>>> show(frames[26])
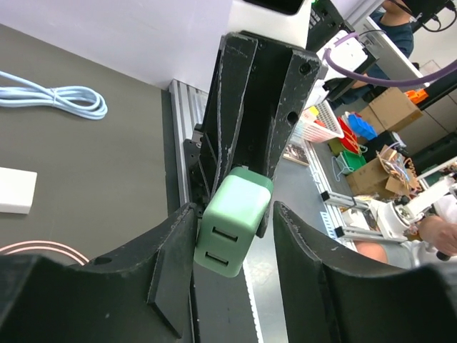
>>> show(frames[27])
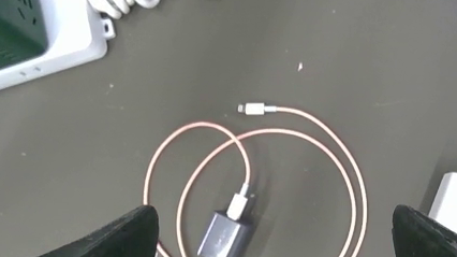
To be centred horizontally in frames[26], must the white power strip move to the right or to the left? Right.
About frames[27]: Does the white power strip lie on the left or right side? Left.
